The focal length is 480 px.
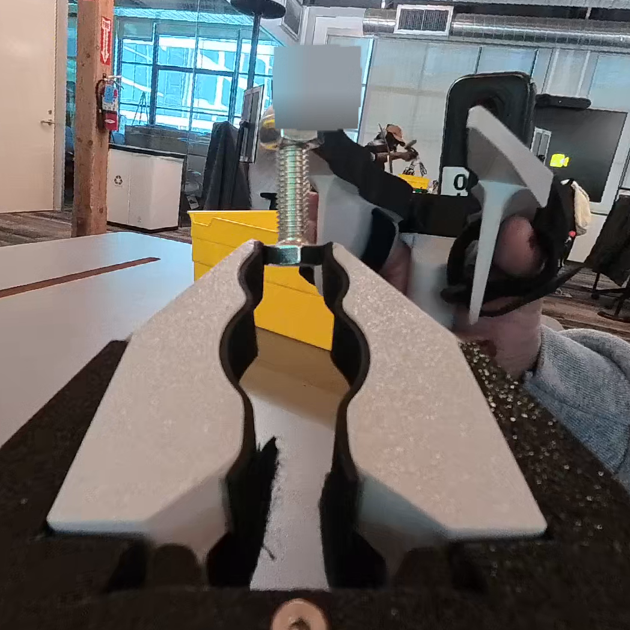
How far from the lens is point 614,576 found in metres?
0.062

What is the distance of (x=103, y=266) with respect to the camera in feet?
2.085

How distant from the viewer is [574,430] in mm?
281

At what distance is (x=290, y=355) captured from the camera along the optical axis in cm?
43.7

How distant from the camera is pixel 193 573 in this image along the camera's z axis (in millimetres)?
58

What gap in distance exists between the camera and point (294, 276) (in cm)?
44.8

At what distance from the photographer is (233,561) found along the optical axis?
0.669ft

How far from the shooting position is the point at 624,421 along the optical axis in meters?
0.281
